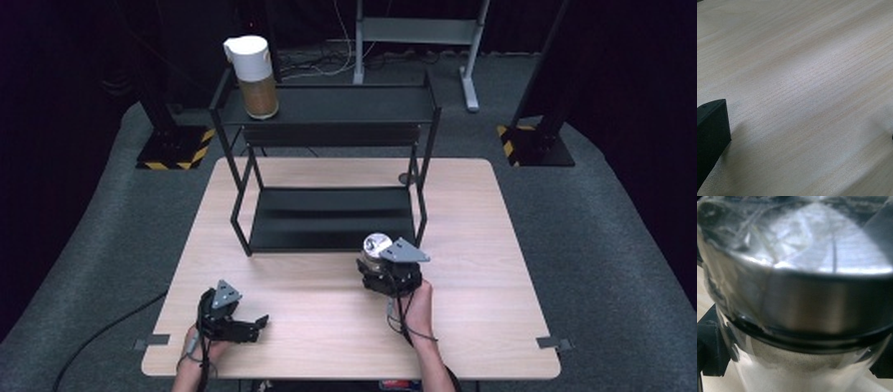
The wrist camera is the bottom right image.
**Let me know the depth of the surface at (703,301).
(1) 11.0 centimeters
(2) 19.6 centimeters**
2

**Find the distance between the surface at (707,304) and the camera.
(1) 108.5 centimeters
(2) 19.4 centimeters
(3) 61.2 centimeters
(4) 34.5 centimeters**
2

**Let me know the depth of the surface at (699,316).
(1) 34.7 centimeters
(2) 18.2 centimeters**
2

